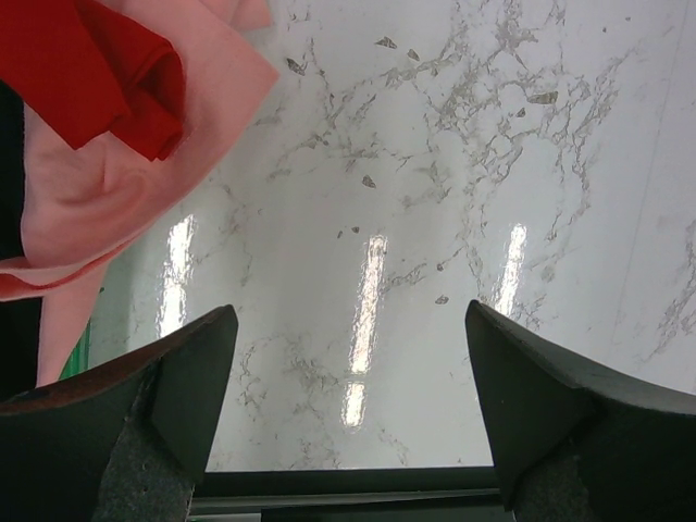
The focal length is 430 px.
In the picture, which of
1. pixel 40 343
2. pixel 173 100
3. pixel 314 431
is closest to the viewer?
pixel 173 100

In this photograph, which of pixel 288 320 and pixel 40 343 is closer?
pixel 40 343

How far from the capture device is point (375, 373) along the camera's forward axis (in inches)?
12.54

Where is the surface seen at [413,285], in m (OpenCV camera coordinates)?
(0.044, 0.017, 0.314)

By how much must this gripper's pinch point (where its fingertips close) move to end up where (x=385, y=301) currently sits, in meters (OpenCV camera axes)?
(0.024, 0.010, 0.162)

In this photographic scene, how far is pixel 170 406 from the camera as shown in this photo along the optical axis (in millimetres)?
97

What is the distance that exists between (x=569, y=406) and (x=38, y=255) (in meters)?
0.214

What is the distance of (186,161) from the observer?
0.591 feet

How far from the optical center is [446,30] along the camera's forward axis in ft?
0.949

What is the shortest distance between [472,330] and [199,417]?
89 mm

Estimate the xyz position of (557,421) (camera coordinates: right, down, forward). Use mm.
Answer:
(40, 31, 83)

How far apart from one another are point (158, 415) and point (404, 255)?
0.768 feet

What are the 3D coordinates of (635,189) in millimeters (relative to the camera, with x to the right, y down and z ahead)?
(232, -60, 348)

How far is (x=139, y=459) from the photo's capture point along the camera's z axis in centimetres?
8.3

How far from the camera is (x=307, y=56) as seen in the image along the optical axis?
270 millimetres

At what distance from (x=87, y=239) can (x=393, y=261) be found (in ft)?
0.622

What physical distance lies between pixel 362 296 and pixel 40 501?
9.85 inches

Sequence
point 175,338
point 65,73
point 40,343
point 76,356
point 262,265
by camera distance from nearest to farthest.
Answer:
point 175,338 → point 65,73 → point 40,343 → point 76,356 → point 262,265

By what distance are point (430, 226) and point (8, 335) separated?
26.5 cm

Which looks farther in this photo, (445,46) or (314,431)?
(314,431)

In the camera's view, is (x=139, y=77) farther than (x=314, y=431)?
No

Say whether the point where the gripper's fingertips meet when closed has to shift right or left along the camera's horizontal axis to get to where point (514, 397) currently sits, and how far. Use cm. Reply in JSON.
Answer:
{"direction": "right", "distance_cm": 4.2}

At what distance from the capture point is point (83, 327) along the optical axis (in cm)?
20.3

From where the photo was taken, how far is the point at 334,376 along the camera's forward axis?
0.311 meters

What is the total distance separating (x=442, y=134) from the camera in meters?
0.300

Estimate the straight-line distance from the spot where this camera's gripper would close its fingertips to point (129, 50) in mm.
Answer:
123

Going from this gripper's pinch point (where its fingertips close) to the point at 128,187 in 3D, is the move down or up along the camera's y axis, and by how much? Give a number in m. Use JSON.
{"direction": "up", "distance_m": 0.052}
